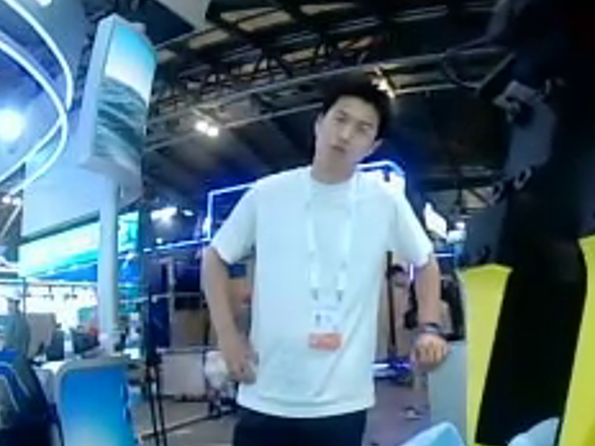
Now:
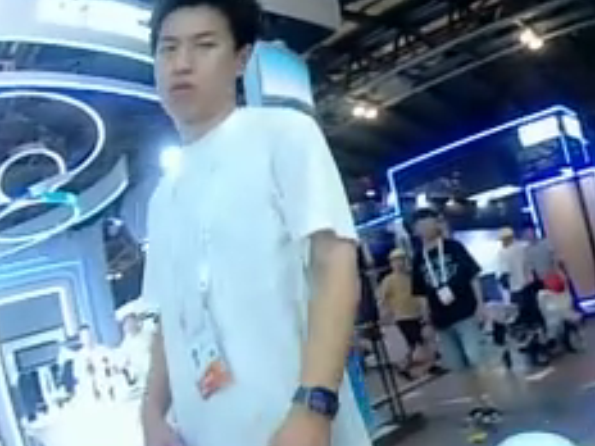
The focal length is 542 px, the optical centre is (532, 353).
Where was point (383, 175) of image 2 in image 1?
[203, 197]
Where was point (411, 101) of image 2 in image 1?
[254, 127]
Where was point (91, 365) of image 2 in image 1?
out of view
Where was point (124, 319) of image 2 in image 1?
out of view
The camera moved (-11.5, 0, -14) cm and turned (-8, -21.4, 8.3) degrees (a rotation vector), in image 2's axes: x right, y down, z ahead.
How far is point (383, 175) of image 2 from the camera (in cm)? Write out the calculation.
Match in image 1: (203, 197)
Lens distortion: too large to triangulate
Depth ≈ 660.9 cm
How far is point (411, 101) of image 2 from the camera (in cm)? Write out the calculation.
Match in image 1: (254, 127)
Lens distortion: too large to triangulate
Depth ≈ 629.4 cm
